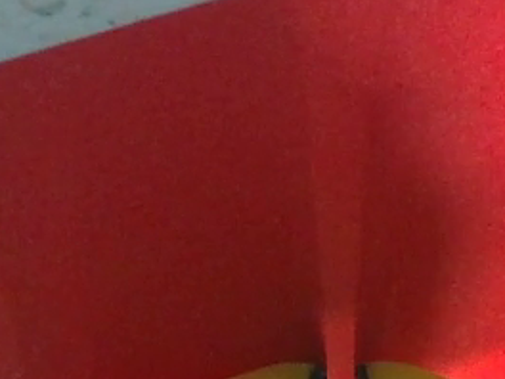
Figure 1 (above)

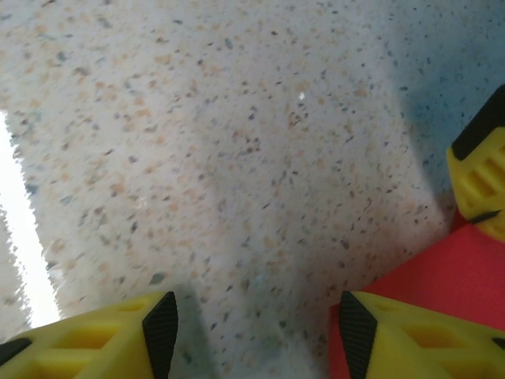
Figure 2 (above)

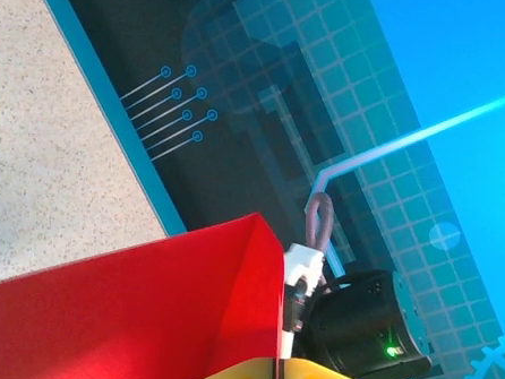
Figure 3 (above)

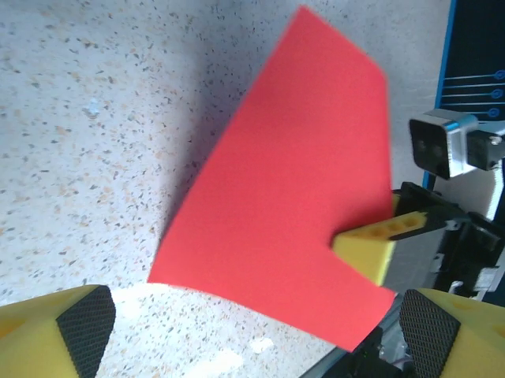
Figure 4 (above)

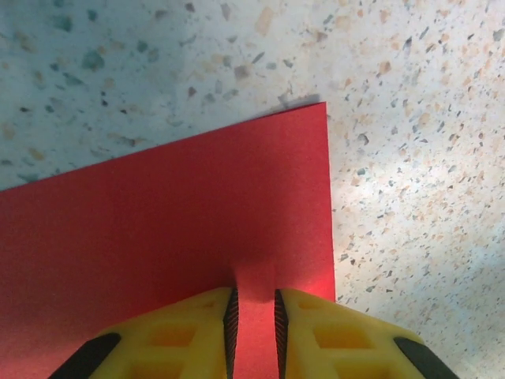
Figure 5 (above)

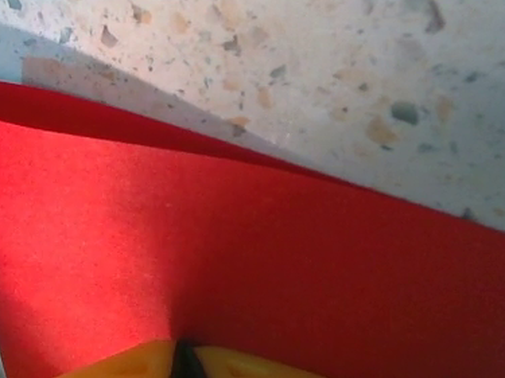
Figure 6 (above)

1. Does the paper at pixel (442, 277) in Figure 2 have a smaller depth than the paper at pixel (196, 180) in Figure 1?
No.
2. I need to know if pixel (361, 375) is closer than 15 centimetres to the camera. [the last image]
Yes.
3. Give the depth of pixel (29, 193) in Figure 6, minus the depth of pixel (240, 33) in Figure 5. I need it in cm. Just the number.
2.4
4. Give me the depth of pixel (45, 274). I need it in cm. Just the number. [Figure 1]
7.4
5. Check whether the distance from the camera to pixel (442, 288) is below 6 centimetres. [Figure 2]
No.
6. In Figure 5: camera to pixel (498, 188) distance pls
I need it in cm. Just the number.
12.8
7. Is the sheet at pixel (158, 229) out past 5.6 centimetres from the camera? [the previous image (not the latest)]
Yes.
